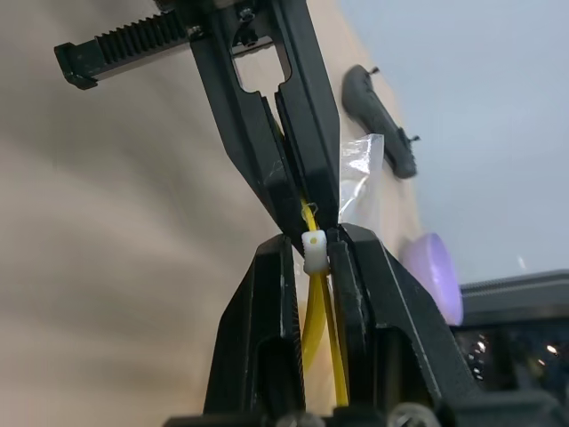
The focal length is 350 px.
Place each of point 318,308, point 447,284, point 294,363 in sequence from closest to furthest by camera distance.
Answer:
point 294,363
point 318,308
point 447,284

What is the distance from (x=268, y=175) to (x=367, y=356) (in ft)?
0.18

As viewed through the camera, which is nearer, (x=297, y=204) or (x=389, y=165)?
(x=297, y=204)

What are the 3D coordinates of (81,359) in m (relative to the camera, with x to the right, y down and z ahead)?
(-0.086, 0.064, 0.149)

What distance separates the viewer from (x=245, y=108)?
98 millimetres

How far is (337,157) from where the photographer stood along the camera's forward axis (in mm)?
101

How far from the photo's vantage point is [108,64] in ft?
0.39

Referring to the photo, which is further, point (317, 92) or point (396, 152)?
point (396, 152)

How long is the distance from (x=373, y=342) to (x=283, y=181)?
5.0 cm

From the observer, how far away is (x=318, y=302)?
9.1 centimetres

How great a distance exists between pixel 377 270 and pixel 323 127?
0.04 m

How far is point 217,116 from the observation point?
10.2cm

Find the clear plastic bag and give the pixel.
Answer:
(360, 182)

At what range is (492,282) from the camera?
65.7 cm

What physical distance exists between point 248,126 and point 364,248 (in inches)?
1.84

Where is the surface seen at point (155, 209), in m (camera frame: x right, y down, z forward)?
(-0.070, -0.002, 0.195)

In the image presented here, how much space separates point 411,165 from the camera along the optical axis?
53.7cm

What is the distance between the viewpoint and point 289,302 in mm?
69
